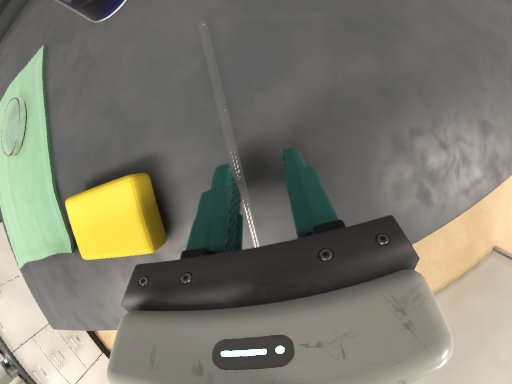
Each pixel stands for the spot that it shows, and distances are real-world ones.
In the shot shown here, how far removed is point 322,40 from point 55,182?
0.321 meters

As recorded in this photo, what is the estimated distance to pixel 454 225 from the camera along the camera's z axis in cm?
96.0

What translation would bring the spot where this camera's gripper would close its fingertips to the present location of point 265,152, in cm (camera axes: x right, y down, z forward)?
(0.4, -1.7, 1.4)

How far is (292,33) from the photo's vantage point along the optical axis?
15.0 cm

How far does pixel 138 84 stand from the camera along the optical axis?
16.8cm

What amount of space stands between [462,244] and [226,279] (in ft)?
5.369

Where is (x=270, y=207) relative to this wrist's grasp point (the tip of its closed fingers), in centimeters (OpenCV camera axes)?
(0.8, 2.4, 2.0)

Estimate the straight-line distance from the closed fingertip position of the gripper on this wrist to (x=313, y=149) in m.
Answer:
0.046

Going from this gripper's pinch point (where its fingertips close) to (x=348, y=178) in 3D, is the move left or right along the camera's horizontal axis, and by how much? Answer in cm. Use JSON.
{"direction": "right", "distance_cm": 6.9}

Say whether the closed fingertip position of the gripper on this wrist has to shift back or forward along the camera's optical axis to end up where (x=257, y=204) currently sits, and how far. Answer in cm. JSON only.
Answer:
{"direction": "forward", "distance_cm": 2.0}

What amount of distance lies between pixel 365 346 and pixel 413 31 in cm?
24.4

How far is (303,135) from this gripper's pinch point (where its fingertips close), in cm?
4.5

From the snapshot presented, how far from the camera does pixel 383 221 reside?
62 mm

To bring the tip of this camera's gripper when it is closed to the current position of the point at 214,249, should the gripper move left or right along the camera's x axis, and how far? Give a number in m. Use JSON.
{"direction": "left", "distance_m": 0.020}

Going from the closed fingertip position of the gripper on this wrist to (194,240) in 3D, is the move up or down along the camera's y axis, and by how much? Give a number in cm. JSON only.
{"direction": "down", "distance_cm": 3.3}

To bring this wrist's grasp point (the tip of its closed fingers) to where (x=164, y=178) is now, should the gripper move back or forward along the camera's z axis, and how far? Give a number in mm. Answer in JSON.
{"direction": "forward", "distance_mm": 25}

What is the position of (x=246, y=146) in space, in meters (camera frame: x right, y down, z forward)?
(-0.007, -0.035, 0.168)

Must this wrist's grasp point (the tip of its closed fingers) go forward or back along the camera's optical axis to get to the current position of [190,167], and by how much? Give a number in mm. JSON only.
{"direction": "forward", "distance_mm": 21}

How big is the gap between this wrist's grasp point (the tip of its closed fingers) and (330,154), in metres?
0.057

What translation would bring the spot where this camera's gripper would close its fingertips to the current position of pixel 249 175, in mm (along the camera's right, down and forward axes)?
(-8, 0, 18)
